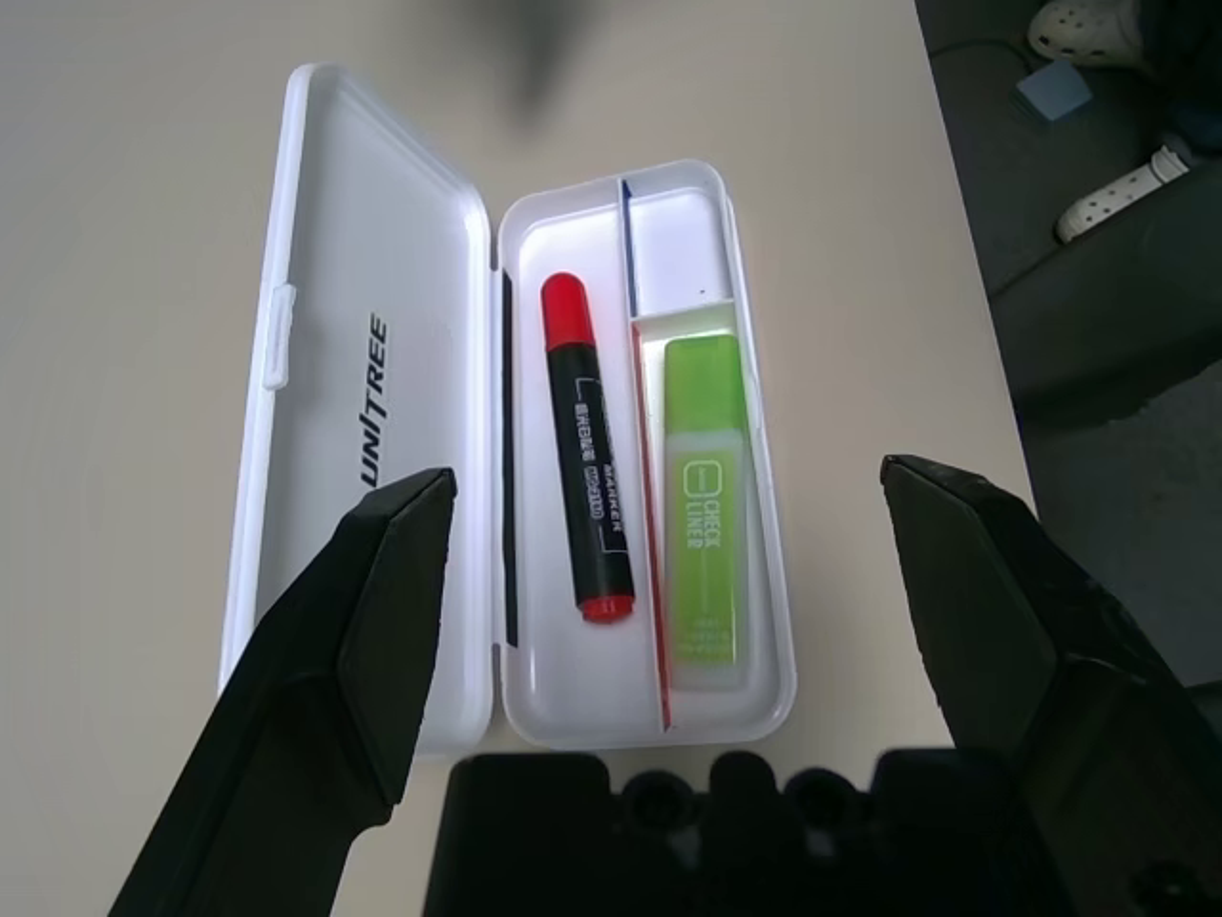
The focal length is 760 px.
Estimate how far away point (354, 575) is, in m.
0.090
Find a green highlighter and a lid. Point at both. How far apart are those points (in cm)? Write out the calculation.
Green highlighter: pixel (707, 405), depth ≈ 23.8 cm
Lid: pixel (375, 373), depth ≈ 21.9 cm
Difference across the image ≈ 9.9 cm
Depth difference = 23.8 − 21.9 = 1.9 cm
Straight-line distance = √(difference across the image² + depth difference²) = √(9.9² + 1.9²) = 10.1 cm
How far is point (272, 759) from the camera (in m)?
0.073
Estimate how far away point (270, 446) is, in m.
0.176
